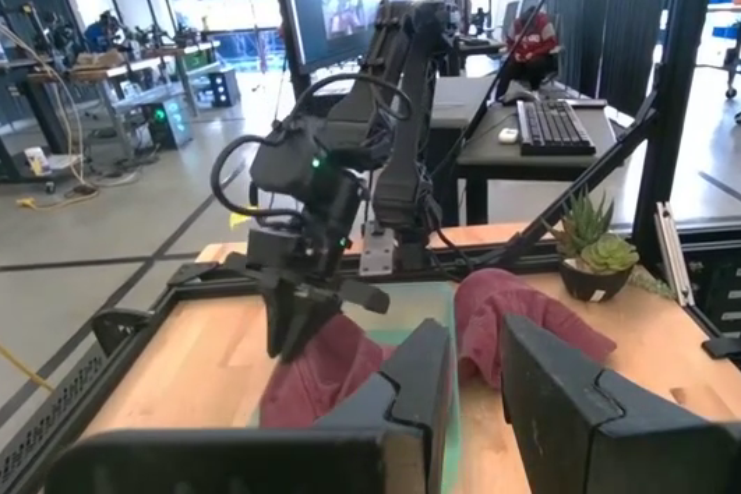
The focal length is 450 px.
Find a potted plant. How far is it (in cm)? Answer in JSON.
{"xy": [599, 258], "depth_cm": 60.7}
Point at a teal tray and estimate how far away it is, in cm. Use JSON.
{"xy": [419, 299], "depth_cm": 65.7}
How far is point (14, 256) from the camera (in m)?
2.696
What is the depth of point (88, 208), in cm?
332.3
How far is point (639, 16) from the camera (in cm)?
348.1
